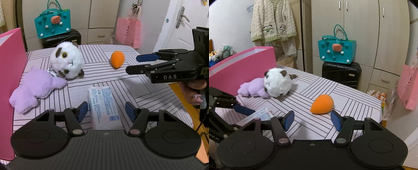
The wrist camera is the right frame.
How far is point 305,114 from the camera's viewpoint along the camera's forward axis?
0.696ft

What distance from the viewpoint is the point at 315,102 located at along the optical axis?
20.4cm

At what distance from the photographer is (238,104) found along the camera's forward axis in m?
0.168

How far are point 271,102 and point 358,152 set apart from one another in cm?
24.2

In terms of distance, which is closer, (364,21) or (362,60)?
(364,21)

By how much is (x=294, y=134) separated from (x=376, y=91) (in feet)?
3.485

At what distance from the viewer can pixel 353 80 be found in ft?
2.569

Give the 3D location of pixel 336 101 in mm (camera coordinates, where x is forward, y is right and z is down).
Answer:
(244, 62, 28)

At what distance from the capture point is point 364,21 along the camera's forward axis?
2.043ft

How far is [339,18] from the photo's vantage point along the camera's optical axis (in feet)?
2.364

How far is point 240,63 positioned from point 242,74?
41 millimetres

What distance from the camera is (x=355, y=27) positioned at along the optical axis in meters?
0.698

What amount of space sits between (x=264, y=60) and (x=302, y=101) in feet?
0.734

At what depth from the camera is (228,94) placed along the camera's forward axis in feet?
0.538

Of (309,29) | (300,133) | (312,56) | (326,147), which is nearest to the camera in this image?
(326,147)

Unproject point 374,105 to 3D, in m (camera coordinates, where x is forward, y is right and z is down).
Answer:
(0.226, 0.170, 0.039)

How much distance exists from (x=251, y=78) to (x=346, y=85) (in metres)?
0.743

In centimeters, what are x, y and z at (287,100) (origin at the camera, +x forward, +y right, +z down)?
(25.1, -6.5, 2.4)

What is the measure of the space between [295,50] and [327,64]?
0.648 metres

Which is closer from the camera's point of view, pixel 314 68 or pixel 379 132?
pixel 379 132

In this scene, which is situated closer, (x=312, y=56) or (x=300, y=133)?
(x=300, y=133)

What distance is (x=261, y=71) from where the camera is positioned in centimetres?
33.1

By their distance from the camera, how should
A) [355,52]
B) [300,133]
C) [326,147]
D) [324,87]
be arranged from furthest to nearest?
1. [355,52]
2. [324,87]
3. [300,133]
4. [326,147]
